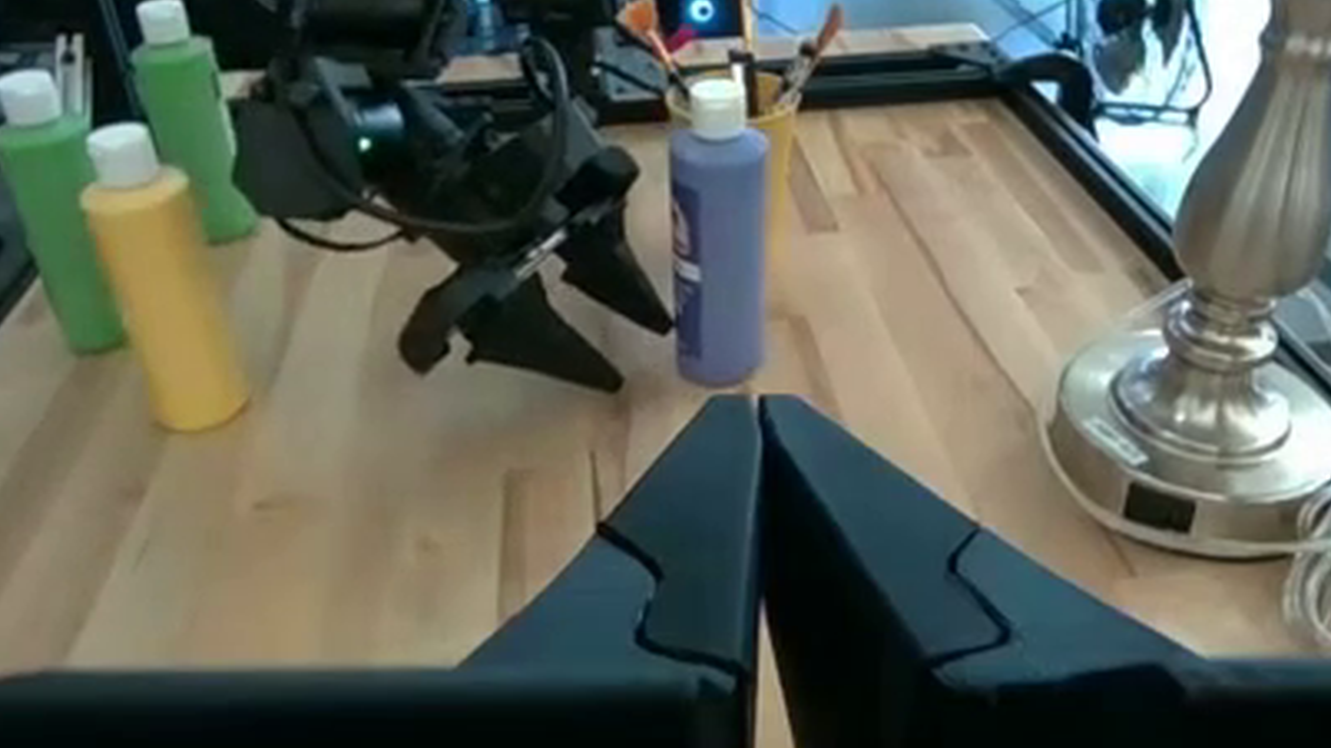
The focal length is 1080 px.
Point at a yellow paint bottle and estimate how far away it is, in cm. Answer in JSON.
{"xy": [137, 206], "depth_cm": 49.7}
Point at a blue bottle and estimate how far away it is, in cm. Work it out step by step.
Position in the image: (720, 153)
Opposite edges: (673, 233), (763, 233)
Size in the image = 763 − 673 = 90 px
Physical size ≈ 4.5 cm
Depth = focal length × physical size / size in the image = 1080 × 4.5 / 90 = 54.0 cm
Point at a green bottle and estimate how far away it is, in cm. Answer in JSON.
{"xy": [173, 57], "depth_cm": 67.0}
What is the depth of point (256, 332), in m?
0.647
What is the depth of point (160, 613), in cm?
46.3
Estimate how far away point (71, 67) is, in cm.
78.9
